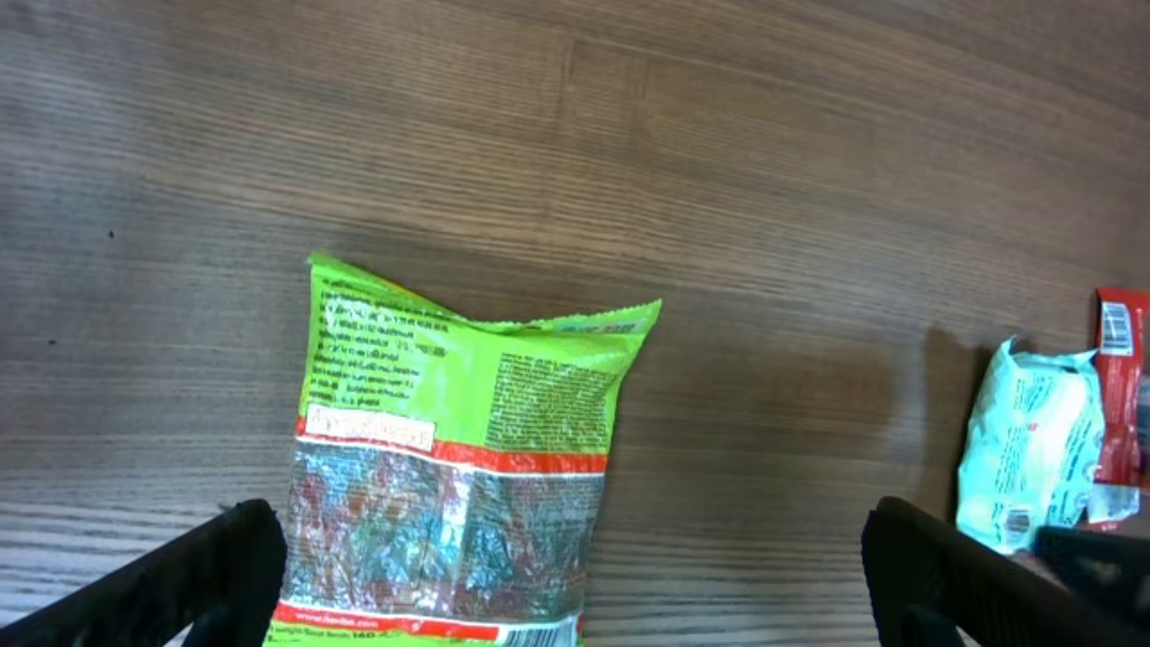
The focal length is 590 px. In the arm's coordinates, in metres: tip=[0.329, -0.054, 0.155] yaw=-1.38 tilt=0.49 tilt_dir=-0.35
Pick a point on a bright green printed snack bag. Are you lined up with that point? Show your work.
Bright green printed snack bag: pixel (468, 468)
Where the gripper would land: (478, 397)
Offset right in the image ≈ -0.005 m
Offset up in the image ≈ -0.029 m
Image right, in the arm's axes = (cos(yaw), sin(yaw)) = (cos(-1.38), sin(-1.38)) = (0.190, -0.982)
Image up, in the arm's axes = (-sin(yaw), cos(yaw)) = (0.982, 0.190)
Move = offset right × image right + offset up × image up = -0.005 × (0.190, -0.982) + (-0.029) × (0.982, 0.190) = (-0.029, -0.001) m
Target = tip + move = (0.329, -0.054) + (-0.029, -0.001) = (0.300, -0.055) m
Distance to move = √((-0.029)² + (-0.001)²) = 0.029 m
Lined up (within 0.02 m)? 0.029 ≥ 0.02, so no
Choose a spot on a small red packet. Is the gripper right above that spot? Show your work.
Small red packet: pixel (1123, 358)
Where the gripper would land: (478, 397)
Offset right in the image ≈ 0.404 m
Offset up in the image ≈ 0.008 m
Image right, in the arm's axes = (cos(yaw), sin(yaw)) = (cos(-1.38), sin(-1.38)) = (0.190, -0.982)
Image up, in the arm's axes = (-sin(yaw), cos(yaw)) = (0.982, 0.190)
Move = offset right × image right + offset up × image up = 0.404 × (0.190, -0.982) + 0.008 × (0.982, 0.190) = (0.085, -0.395) m
Target = tip + move = (0.329, -0.054) + (0.085, -0.395) = (0.414, -0.449) m
Distance to move = √(0.085² + (-0.395)²) = 0.404 m
Lined up (within 0.02 m)? 0.404 ≥ 0.02, so no
